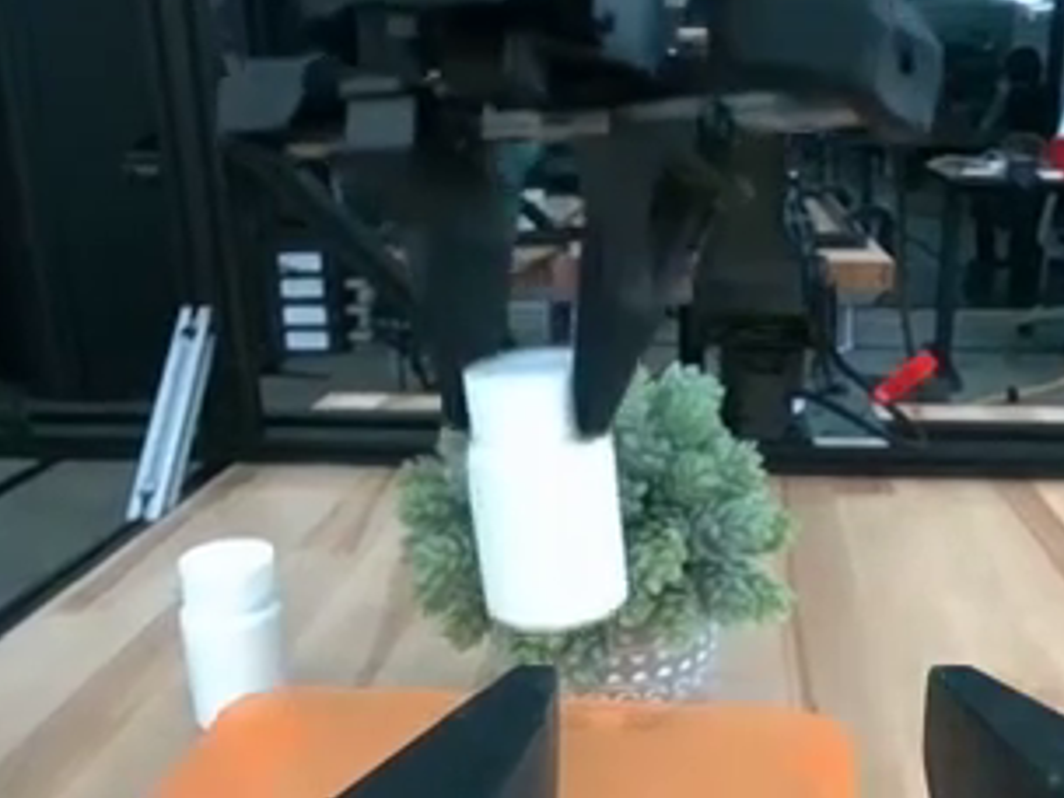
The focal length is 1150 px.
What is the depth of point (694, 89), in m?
0.264
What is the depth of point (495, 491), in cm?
30.0
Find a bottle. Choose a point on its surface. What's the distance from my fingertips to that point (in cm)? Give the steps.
Where the fingertips would meet: at (767, 733), depth ≈ 10.9 cm
Bottle: at (232, 603), depth ≈ 43.4 cm
Forward = object depth − fingertip depth = 43.4 − 10.9 = 32.5 cm
Right of the fingertips ≈ -17.2 cm
Down from the fingertips ≈ 0.6 cm
Straight-line distance = √(forward² + right² + down²) = √(32.5² + (-17.2)² + 0.6²) = 36.8 cm
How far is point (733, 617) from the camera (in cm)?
41.8
